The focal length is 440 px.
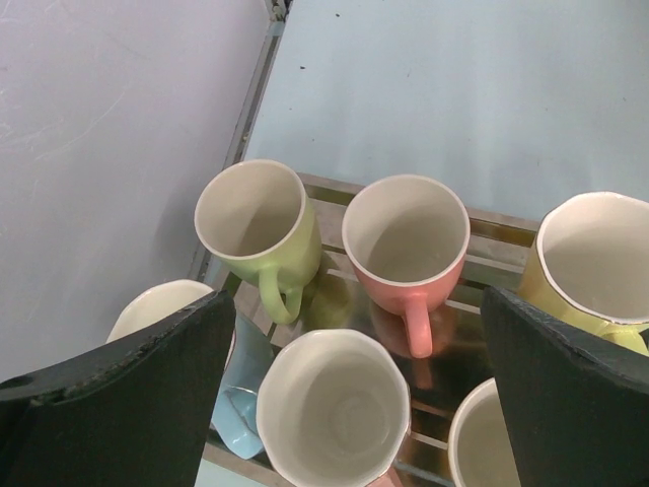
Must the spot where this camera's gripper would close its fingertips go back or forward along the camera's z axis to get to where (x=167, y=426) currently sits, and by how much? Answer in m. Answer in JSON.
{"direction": "back", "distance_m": 0.046}

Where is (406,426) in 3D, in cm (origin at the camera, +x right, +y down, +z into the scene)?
(4.1, 9.1, 21.3)

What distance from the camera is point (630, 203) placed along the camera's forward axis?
0.790 feet

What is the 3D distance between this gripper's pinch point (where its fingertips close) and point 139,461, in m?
0.08

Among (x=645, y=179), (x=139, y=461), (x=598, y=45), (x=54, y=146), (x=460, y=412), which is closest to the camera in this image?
(x=139, y=461)

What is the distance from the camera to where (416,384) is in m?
0.33

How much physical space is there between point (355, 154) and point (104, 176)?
0.22 meters

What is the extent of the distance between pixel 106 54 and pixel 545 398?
389 mm

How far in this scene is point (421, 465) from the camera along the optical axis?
30.4cm

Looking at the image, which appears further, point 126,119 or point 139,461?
point 126,119

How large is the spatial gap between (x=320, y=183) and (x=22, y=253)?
0.24m

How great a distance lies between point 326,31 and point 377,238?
32.0 cm

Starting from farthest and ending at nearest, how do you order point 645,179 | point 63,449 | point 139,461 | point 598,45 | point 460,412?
1. point 598,45
2. point 645,179
3. point 460,412
4. point 139,461
5. point 63,449

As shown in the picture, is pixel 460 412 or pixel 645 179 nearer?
pixel 460 412

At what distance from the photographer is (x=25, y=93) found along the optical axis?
0.30 m

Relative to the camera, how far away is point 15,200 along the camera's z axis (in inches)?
11.67

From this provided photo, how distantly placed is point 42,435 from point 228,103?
0.51m

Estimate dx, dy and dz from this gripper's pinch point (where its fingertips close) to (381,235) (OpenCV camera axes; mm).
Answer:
(35, -25, 193)

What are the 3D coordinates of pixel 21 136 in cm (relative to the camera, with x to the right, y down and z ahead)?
(-19.5, -6.9, 29.7)

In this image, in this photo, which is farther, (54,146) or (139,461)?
(54,146)

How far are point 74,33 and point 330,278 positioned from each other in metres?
0.27

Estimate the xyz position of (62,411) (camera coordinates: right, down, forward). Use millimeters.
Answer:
(-39, 25, 68)

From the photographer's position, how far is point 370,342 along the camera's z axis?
235 mm

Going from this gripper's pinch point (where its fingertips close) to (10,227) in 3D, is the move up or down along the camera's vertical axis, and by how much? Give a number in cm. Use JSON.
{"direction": "up", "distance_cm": 2.9}

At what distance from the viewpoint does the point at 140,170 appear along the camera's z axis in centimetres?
40.2

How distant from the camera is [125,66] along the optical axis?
0.38m

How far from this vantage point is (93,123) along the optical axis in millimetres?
350
